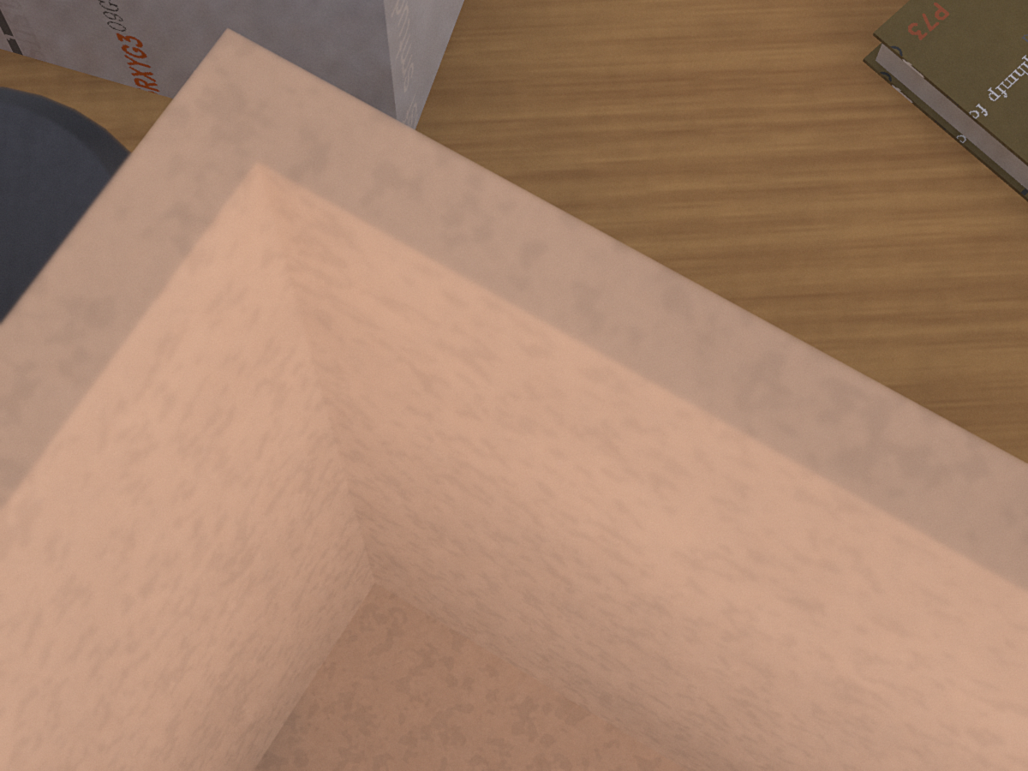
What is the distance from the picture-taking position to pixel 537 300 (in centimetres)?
15.8

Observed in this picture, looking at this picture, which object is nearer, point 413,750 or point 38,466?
point 38,466

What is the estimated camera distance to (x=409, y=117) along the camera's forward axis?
13.56 inches

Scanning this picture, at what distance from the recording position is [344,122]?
164mm

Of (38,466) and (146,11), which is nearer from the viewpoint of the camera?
(38,466)

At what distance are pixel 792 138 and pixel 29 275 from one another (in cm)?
19.8

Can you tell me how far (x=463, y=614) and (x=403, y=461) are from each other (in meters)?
0.07

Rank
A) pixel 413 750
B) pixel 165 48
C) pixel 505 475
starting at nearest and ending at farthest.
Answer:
pixel 505 475 → pixel 413 750 → pixel 165 48

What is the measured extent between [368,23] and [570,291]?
0.16m

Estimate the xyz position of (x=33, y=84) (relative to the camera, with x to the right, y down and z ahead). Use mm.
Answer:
(-100, -63, 358)

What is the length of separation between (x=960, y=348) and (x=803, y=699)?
138 mm

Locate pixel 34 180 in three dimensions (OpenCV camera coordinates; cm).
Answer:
(-5.6, -2.4, 20.1)

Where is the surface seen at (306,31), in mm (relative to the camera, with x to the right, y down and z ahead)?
(-38, -64, 313)

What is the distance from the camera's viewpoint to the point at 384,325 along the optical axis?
0.18 meters

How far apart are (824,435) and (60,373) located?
0.225 feet

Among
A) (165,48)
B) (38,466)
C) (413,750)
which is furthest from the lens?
(165,48)

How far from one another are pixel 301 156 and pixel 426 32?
0.592 feet

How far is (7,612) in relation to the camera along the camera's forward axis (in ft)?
0.54

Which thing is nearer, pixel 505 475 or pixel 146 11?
pixel 505 475

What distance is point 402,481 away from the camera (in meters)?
0.24

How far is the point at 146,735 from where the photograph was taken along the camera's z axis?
9.09 inches

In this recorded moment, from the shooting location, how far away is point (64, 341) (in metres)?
0.16

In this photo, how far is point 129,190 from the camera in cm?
16.1
